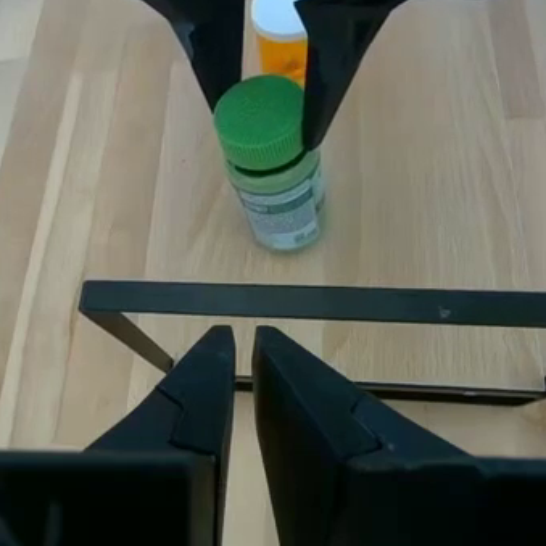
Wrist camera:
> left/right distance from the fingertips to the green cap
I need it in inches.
0.7 inches to the right
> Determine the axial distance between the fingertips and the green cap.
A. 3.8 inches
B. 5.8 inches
B
